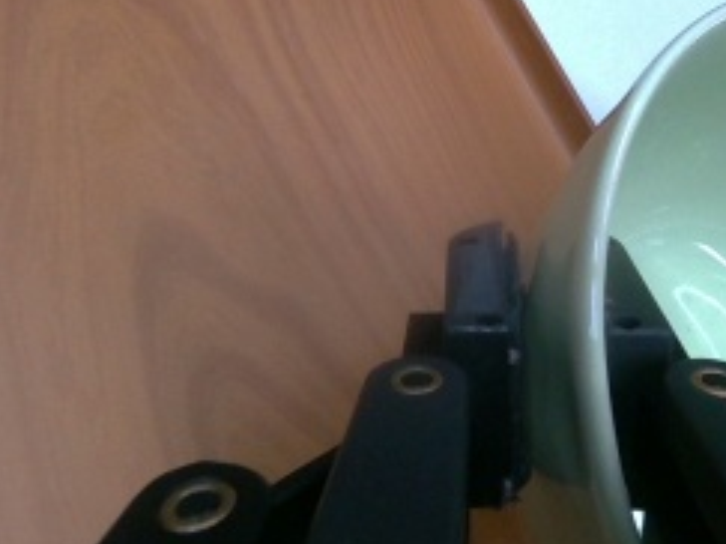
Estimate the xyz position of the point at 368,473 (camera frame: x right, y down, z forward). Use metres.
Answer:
(0.001, 0.018, 0.060)

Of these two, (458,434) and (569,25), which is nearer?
(458,434)

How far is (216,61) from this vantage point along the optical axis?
0.193m

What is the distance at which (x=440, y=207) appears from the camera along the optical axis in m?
0.197

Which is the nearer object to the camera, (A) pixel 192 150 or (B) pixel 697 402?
(B) pixel 697 402

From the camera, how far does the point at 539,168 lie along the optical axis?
0.214m

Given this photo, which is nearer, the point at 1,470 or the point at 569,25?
the point at 1,470

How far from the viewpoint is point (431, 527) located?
53 millimetres

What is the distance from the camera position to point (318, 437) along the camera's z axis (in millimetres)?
162

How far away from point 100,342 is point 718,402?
13.3cm

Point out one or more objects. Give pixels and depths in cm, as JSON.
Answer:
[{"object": "tray", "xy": [103, 162], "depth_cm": 17.2}]

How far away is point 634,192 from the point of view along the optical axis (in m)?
0.153

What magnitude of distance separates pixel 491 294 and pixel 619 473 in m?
0.028

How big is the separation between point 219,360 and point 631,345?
111 mm

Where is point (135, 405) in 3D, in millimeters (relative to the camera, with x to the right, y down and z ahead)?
(-49, 29, 154)

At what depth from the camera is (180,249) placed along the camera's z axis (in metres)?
0.170

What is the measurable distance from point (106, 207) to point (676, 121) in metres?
0.135

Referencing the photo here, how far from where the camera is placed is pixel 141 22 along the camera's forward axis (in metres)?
0.190
